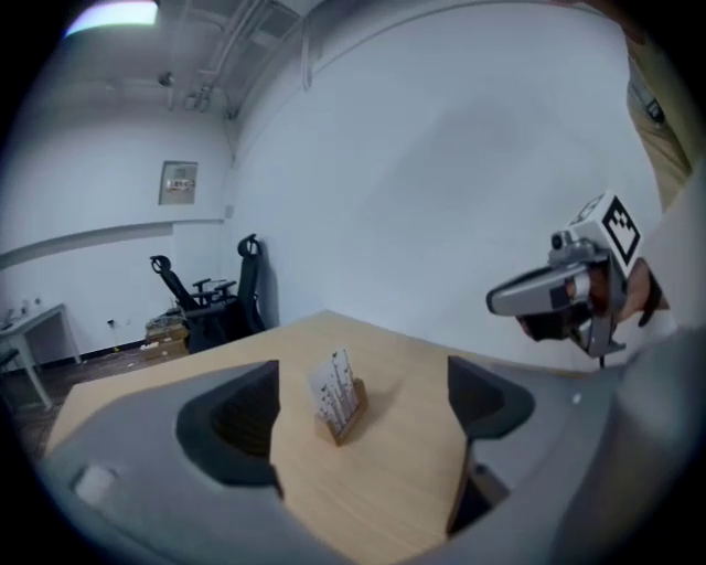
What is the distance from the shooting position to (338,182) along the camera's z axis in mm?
620

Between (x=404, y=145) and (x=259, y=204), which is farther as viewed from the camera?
(x=259, y=204)

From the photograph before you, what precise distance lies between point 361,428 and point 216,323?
998mm

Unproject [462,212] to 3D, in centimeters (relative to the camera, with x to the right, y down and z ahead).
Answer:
(27.6, -18.4, 37.8)

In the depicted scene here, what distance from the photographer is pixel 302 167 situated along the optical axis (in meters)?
0.744

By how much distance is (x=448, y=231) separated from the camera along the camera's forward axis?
40.9 centimetres

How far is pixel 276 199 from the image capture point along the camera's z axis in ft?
3.098

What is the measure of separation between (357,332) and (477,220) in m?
0.488

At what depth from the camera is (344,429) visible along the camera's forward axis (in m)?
0.206

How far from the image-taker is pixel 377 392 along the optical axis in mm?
298

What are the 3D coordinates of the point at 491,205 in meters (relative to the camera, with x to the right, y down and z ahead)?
(0.335, -0.191, 0.330)

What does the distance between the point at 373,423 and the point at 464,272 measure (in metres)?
0.406

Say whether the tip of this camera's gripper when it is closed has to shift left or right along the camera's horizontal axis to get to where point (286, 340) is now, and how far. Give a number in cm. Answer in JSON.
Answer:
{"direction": "left", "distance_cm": 23.7}

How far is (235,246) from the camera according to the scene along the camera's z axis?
1607 millimetres

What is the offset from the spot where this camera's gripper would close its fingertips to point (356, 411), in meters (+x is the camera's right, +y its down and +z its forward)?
(-0.009, 0.161, 0.126)

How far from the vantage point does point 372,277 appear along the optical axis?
588 millimetres

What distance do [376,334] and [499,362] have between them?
1.199 ft

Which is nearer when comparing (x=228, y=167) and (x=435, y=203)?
(x=435, y=203)

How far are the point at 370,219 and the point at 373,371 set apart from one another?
47.1 cm

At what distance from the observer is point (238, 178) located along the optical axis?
56.64 inches

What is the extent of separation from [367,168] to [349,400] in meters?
0.663

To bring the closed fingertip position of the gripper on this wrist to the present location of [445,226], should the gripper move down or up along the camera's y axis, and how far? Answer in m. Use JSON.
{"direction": "up", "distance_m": 0.205}

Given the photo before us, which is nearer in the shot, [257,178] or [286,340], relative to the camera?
[286,340]

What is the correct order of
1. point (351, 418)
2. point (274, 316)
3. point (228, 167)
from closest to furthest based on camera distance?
point (351, 418)
point (274, 316)
point (228, 167)

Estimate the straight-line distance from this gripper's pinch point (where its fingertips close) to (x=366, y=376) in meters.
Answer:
0.285

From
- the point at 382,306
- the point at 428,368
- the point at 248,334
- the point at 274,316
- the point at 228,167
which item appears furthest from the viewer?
the point at 228,167

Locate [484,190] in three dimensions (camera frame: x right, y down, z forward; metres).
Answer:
(0.323, -0.234, 0.331)
